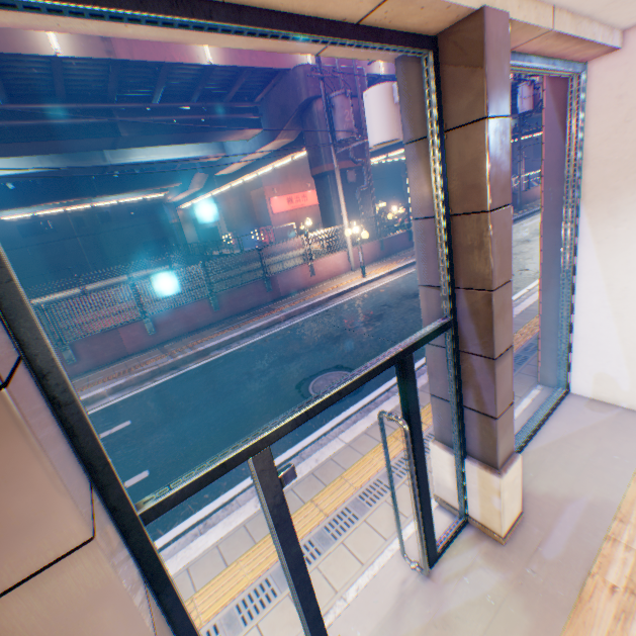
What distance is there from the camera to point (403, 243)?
17724mm

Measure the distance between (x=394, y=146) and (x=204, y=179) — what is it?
57.4 ft

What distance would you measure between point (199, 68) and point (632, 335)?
1654 centimetres

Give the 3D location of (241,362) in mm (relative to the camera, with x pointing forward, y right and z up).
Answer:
(8913, -2115, -1222)

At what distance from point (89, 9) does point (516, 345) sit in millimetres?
7321

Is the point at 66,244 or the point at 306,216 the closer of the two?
the point at 306,216

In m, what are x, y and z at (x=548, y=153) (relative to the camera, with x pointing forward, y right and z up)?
(4.07, 2.91, 2.08)

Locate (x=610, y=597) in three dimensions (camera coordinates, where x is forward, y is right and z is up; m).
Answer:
(2.63, 2.36, -2.25)

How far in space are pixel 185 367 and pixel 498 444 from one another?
8.46 m

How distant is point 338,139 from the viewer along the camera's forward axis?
1307cm

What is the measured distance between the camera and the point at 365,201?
1761 centimetres

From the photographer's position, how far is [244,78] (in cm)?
1438

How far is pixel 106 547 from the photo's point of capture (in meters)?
1.11

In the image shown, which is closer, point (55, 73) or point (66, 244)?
point (55, 73)

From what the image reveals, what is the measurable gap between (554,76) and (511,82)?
30.6 m

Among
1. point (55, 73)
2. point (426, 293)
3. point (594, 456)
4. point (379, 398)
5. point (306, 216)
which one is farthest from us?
point (306, 216)

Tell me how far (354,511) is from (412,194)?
347cm

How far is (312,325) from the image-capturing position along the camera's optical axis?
1053 cm

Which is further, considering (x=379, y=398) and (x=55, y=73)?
(x=55, y=73)

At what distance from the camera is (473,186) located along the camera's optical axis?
2.21m

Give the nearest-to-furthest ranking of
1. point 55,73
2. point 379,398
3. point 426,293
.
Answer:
point 426,293 → point 379,398 → point 55,73

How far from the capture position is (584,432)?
13.7ft

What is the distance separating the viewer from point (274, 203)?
3287cm
